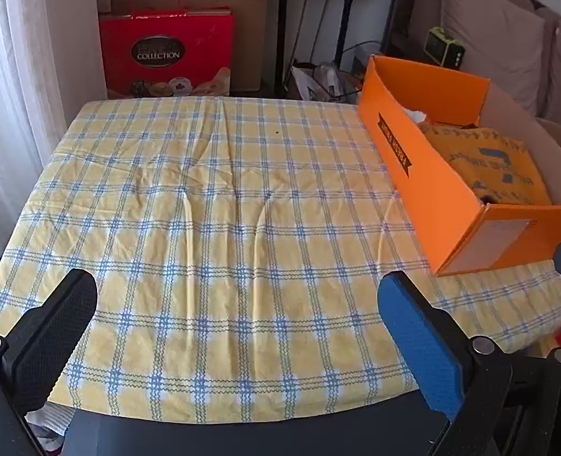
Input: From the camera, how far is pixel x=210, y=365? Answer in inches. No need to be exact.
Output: Pixel x=210, y=365 sits about 8 in away.
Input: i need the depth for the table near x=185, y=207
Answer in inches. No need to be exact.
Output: I'd estimate 12 in.
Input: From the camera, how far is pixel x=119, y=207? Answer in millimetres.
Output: It's about 289 mm away.
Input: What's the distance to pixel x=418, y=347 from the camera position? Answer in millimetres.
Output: 85 mm, roughly.
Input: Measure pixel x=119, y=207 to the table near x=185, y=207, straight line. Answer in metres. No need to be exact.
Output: That's roughly 0.06 m.
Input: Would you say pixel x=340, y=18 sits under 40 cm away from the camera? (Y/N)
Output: N
